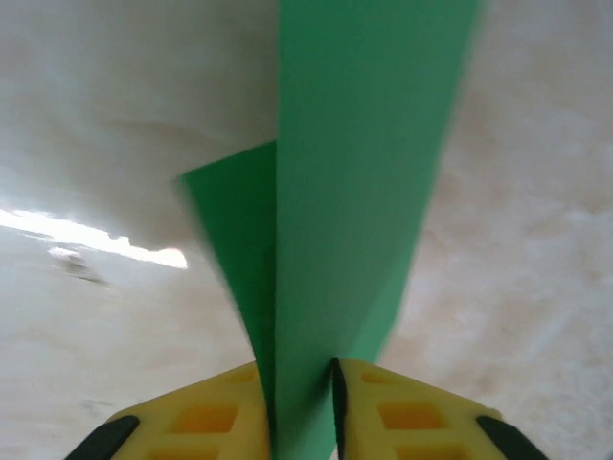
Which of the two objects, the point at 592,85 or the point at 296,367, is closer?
the point at 296,367

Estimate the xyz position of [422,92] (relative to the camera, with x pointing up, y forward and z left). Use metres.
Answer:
(0.043, 0.114, -0.035)

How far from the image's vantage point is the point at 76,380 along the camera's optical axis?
0.404 ft

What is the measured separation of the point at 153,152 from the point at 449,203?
106mm

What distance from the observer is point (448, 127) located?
12.9 cm

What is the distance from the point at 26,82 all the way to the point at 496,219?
0.164 metres

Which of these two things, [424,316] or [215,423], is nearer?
[215,423]

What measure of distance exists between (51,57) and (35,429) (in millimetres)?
119

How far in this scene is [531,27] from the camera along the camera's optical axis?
122 millimetres

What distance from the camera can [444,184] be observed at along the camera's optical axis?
0.458ft

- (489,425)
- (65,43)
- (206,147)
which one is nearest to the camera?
(489,425)

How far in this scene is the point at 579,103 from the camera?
14.4cm

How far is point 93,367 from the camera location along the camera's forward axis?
0.403ft

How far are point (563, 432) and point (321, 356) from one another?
0.315 meters

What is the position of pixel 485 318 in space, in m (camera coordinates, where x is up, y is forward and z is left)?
(-0.042, 0.188, -0.090)

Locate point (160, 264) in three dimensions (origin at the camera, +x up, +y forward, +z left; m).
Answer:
(-0.009, 0.115, 0.045)

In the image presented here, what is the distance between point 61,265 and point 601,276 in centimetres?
25.7

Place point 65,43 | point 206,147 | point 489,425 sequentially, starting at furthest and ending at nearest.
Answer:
point 206,147 > point 65,43 > point 489,425

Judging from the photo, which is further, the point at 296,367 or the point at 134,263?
the point at 134,263

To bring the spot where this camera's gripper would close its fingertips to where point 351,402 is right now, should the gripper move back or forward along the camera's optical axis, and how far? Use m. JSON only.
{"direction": "back", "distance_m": 0.025}

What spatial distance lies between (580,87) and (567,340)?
161mm

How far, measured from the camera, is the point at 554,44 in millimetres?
128

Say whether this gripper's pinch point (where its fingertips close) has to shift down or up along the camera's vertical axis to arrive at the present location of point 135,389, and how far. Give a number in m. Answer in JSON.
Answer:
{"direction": "down", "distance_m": 0.020}

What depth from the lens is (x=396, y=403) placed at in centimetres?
6.9

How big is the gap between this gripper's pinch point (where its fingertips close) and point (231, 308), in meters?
0.048

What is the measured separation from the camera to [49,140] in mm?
90

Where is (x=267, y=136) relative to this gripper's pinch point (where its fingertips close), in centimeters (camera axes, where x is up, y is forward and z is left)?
(6.3, 1.5, 1.2)
